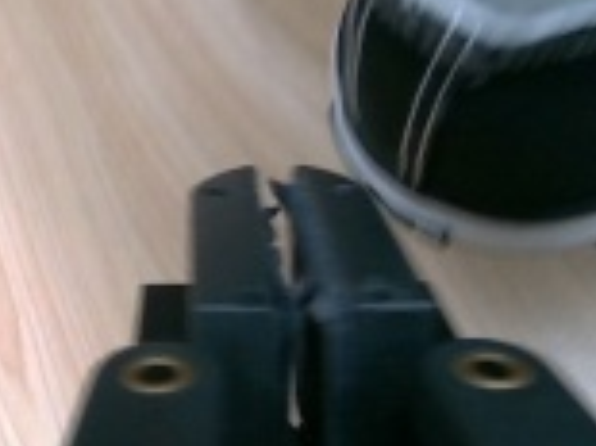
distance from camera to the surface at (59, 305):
25.7 cm
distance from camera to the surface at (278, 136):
28.2 cm
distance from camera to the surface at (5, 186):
26.7 cm
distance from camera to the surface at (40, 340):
25.4 cm
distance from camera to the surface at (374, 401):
8.0 cm
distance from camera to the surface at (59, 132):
27.4 cm
